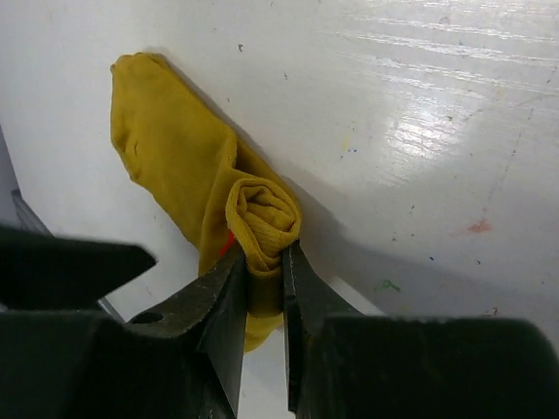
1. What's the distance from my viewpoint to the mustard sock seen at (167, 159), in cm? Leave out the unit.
18.7
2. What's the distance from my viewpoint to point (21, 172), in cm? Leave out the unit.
52.3
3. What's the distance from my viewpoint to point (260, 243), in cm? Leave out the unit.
13.6
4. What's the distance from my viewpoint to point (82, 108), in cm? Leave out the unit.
28.3
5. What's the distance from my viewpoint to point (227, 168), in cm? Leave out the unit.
15.0
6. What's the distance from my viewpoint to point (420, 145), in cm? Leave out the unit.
10.7
